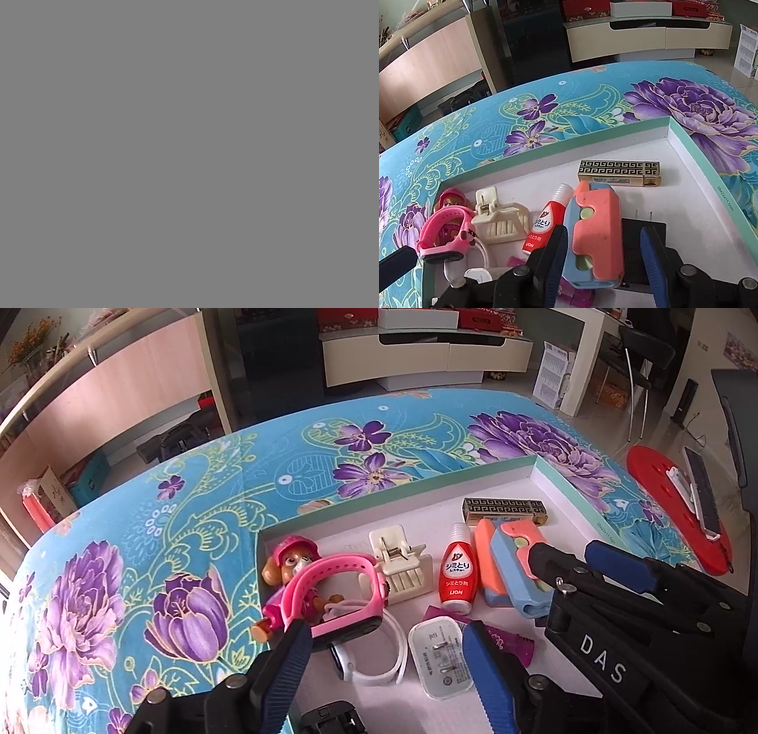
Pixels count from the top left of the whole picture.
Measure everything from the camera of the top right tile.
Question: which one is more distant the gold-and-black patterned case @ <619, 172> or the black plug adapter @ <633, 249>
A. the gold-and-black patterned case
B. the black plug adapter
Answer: A. the gold-and-black patterned case

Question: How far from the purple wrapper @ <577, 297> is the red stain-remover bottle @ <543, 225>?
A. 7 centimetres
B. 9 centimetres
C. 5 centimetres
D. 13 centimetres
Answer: A. 7 centimetres

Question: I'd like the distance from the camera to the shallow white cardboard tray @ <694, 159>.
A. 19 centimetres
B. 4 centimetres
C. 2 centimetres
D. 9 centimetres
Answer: A. 19 centimetres

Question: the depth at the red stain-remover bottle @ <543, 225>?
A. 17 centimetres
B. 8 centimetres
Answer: A. 17 centimetres

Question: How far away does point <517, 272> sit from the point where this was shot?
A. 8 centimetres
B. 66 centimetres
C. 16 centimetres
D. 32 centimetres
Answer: A. 8 centimetres

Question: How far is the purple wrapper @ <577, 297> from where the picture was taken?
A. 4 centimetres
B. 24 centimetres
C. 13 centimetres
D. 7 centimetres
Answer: C. 13 centimetres

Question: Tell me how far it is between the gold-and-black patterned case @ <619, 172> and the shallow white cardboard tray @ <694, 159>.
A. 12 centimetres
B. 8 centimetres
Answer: B. 8 centimetres

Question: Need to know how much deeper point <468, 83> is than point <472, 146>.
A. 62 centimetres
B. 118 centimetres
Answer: B. 118 centimetres

